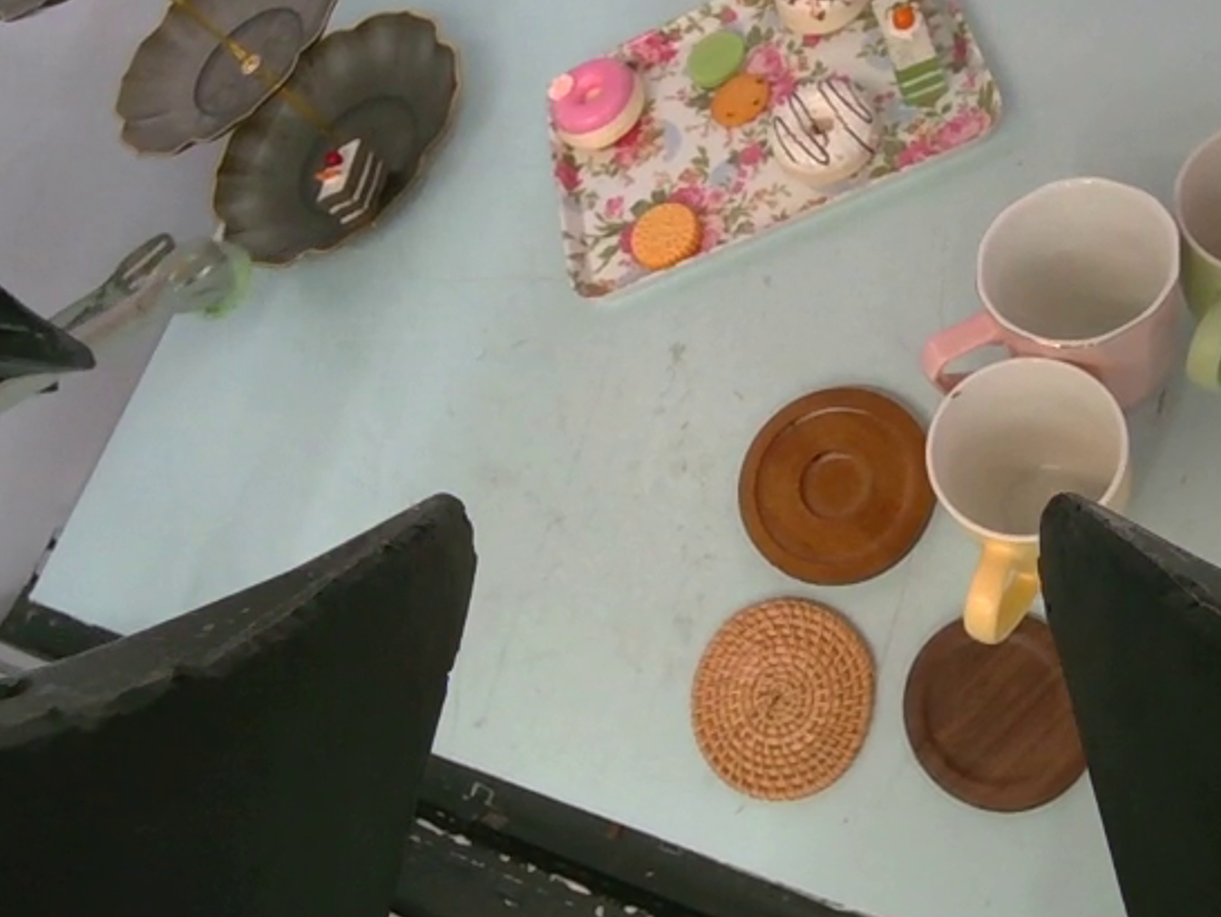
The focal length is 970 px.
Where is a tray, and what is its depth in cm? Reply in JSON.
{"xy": [575, 227], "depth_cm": 67.1}
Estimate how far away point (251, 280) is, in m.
0.787
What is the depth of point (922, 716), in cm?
45.8
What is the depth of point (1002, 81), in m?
0.594
